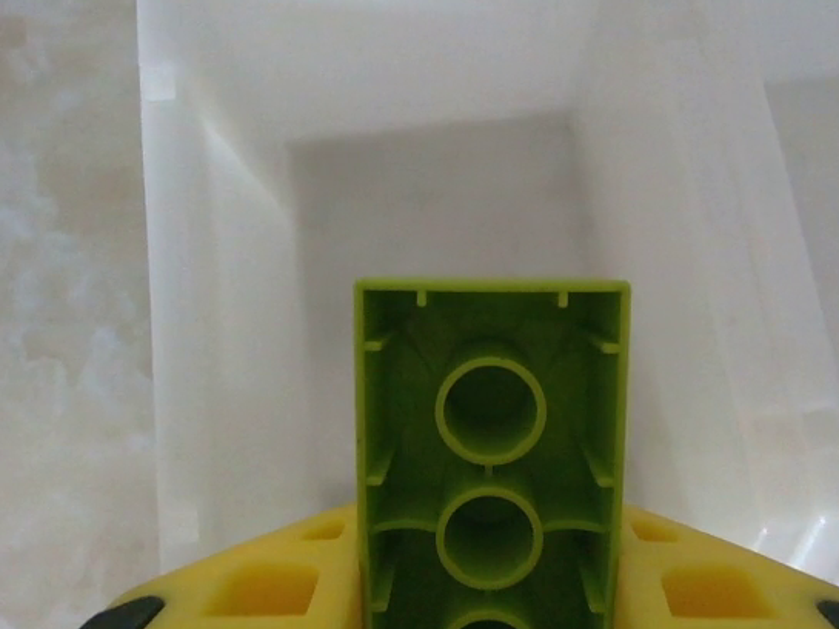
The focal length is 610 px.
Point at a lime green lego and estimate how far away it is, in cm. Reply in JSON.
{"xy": [490, 383], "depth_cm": 8.1}
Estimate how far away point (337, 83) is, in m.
0.17
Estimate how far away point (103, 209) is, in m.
0.20
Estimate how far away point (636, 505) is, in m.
0.19
